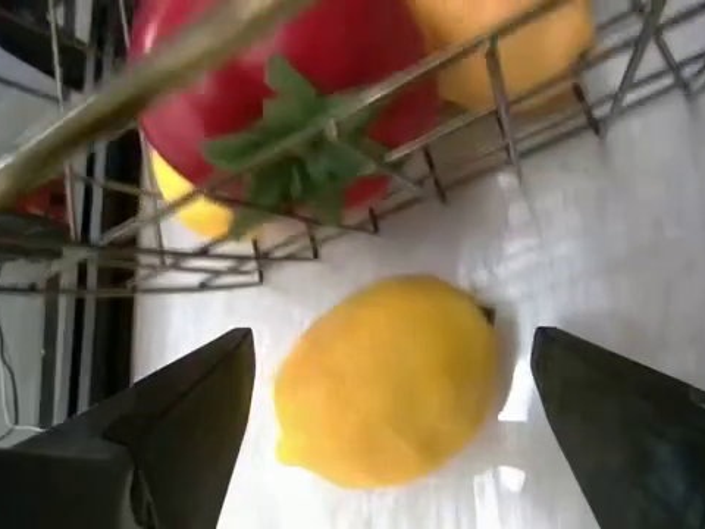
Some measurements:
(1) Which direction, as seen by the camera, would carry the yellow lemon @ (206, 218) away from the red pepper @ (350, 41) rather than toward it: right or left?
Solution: Left.
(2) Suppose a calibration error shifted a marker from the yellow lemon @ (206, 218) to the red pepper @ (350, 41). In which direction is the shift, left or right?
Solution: Right.
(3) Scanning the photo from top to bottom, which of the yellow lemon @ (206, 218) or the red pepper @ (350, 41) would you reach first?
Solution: The red pepper.
